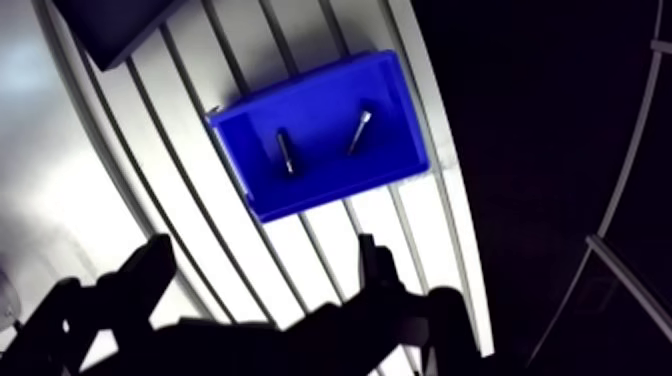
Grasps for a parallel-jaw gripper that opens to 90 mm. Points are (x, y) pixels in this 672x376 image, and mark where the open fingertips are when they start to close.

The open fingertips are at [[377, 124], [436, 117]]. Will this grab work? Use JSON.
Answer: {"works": true}

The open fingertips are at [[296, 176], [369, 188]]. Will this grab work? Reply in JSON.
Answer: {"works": false, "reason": "slips"}

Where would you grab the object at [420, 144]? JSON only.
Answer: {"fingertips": [[325, 214], [341, 147]]}

